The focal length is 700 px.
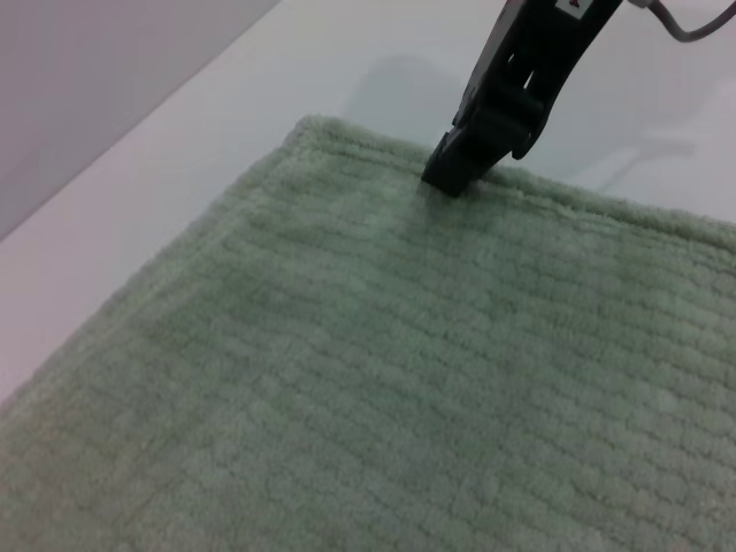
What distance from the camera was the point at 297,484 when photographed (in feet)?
0.762

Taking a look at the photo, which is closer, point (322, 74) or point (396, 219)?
point (396, 219)

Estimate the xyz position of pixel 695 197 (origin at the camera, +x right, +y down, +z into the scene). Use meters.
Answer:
(0.135, -0.033, 0.285)

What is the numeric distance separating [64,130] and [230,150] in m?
0.085

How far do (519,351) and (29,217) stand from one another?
10.30 inches

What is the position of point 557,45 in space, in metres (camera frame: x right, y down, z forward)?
(0.065, -0.077, 0.232)

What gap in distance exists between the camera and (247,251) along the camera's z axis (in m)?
0.309

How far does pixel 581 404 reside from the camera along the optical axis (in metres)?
0.232

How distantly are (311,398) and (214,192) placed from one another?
14.0 centimetres

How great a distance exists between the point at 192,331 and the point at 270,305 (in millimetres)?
33

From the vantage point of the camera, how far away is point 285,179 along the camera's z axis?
33.5 cm

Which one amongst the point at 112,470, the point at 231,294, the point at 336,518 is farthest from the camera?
the point at 231,294

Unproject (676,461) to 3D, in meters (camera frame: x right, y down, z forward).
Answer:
(0.096, 0.055, 0.214)

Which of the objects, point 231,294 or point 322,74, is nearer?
point 231,294

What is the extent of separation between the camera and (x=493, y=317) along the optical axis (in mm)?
262

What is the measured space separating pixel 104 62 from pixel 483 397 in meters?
0.269

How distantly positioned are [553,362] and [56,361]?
19.7 cm

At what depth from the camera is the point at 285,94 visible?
0.393 m

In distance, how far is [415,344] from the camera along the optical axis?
0.261 meters

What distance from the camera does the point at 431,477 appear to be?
0.740 ft

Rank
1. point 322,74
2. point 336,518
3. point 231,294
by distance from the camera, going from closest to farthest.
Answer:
point 336,518, point 231,294, point 322,74

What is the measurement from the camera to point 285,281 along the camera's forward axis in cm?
29.4

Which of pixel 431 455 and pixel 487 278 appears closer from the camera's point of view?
pixel 431 455
